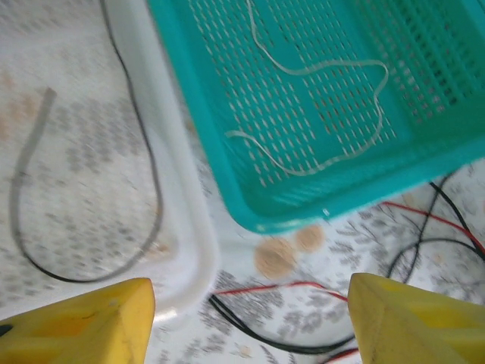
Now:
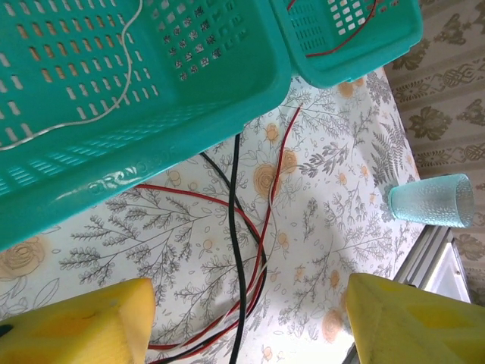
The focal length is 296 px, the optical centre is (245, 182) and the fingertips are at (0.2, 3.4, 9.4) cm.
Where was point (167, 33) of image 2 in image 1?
[405, 92]
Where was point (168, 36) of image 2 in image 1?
[406, 94]
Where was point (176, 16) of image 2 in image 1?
[416, 78]
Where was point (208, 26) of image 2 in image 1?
[446, 82]
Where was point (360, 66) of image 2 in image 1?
out of view
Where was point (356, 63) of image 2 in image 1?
out of view
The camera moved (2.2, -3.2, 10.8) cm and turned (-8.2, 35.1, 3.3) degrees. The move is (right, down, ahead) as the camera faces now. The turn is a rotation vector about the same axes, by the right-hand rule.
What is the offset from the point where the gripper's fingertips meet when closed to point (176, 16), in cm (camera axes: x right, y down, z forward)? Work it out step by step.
Match in image 1: (416, 78)
Lens distortion: small, but the point shifts too little to triangulate reliably
Depth ≈ 22.8 cm
Right of the camera = (x − centre x) × depth / focal length = (176 − 245) × 22.8 / 296 = -5.3 cm
Down from the camera = (y − centre y) × depth / focal length = (16 − 182) × 22.8 / 296 = -12.8 cm
Offset = (right, down, depth) − fingertips = (-5.3, -12.8, 22.8) − (0.2, 3.4, 9.4) = (-5.5, -16.2, 13.4) cm
If I closed now, would that point be between the fingertips? no
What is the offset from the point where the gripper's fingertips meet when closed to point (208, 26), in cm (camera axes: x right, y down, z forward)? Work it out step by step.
Match in image 1: (446, 82)
Lens distortion: small, but the point shifts too little to triangulate reliably
Depth ≈ 21.8 cm
Right of the camera = (x − centre x) × depth / focal length = (208 − 245) × 21.8 / 296 = -2.7 cm
Down from the camera = (y − centre y) × depth / focal length = (26 − 182) × 21.8 / 296 = -11.5 cm
Offset = (right, down, depth) − fingertips = (-2.7, -11.5, 21.8) − (0.2, 3.4, 9.4) = (-2.9, -14.9, 12.4) cm
If I closed now, would that point be between the fingertips? no
